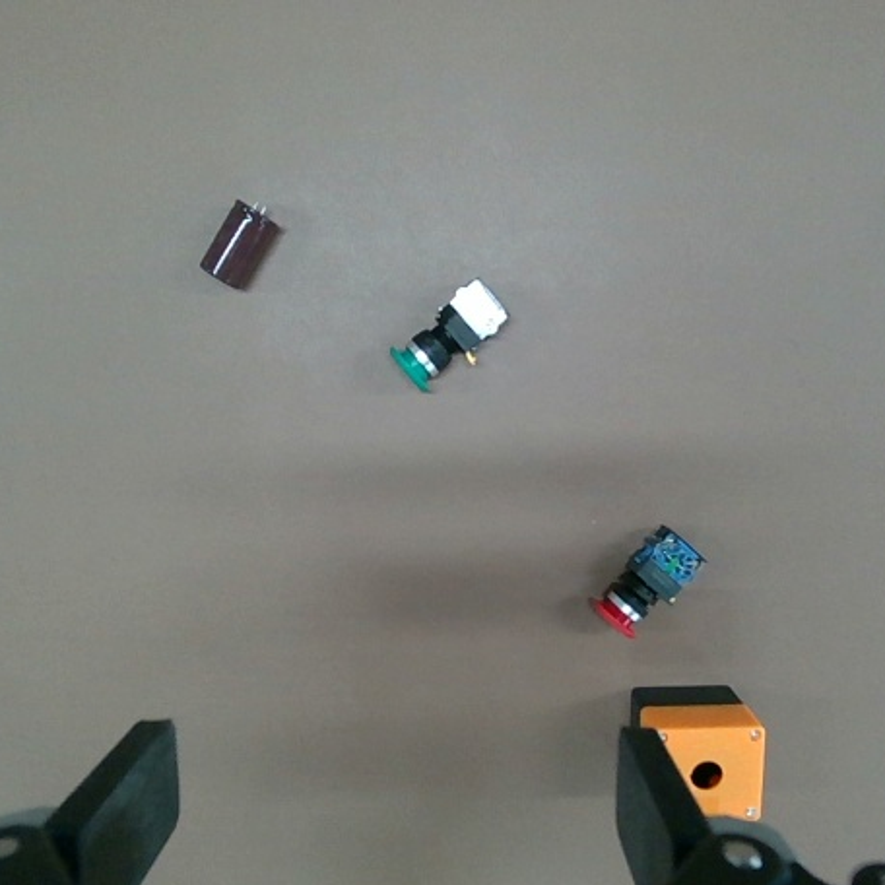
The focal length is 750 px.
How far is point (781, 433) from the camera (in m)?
0.532
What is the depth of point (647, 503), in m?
0.541
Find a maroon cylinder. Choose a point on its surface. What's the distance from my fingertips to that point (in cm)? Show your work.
Where the fingertips would meet: at (403, 742), depth ≈ 16.4 cm
Maroon cylinder: at (247, 233), depth ≈ 48.8 cm
Forward = object depth - fingertip depth = 48.8 - 16.4 = 32.4 cm
Right of the fingertips ≈ -12.3 cm
Down from the fingertips ≈ -21.3 cm
Total distance = √(forward² + right² + down²) = √(32.4² + (-12.3)² + (-21.3)²) = 40.7 cm
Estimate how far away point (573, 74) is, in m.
0.492
